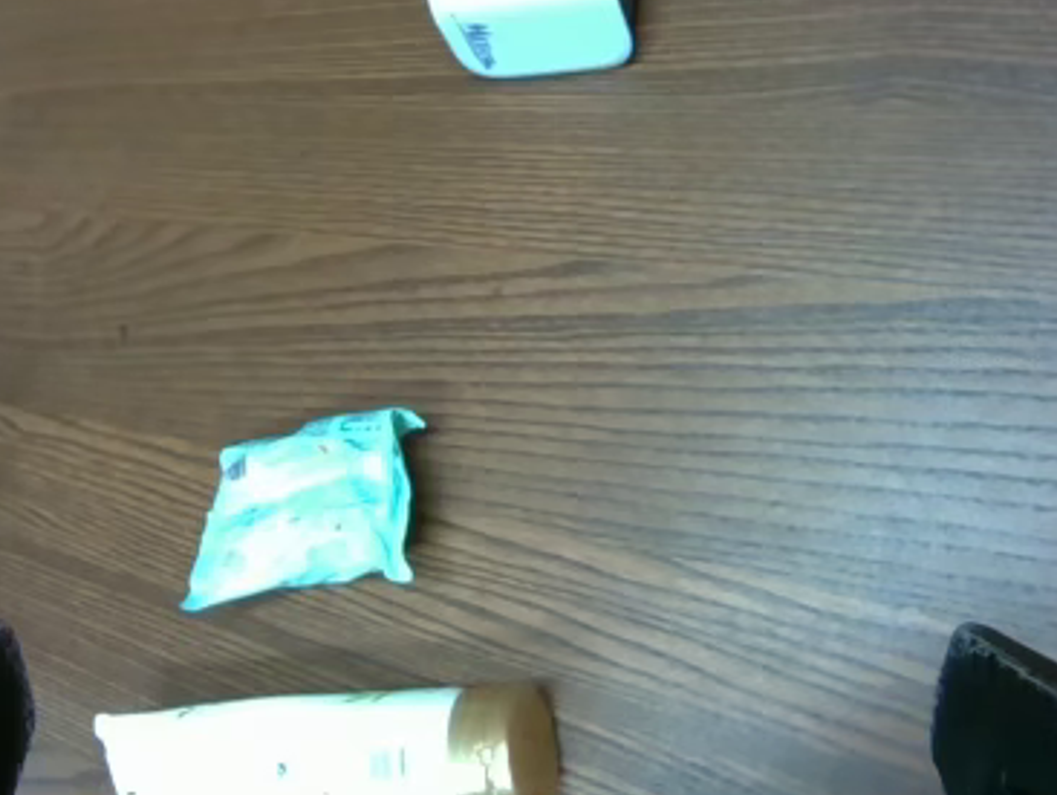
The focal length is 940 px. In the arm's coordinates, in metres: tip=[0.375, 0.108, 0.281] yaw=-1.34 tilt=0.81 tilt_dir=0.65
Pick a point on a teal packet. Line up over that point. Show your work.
Teal packet: at (307, 513)
Spot straight below the gripper: (783, 634)
Error right in the image ≈ -0.197 m
Error up in the image ≈ 0.049 m
Image right, in the arm's axes = (cos(yaw), sin(yaw)) = (cos(-1.34), sin(-1.34)) = (0.229, -0.973)
Image up, in the arm's axes = (-sin(yaw), cos(yaw)) = (0.973, 0.229)
Move = error right × image right + error up × image up = -0.197 × (0.229, -0.973) + 0.049 × (0.973, 0.229) = (0.003, 0.203) m
Goal = tip + move = (0.375, 0.108) + (0.003, 0.203) = (0.378, 0.311) m
Length of the move = √(0.003² + 0.203²) = 0.203 m
Lined up already (within 0.02 m)? 0.203 ≥ 0.02, so no
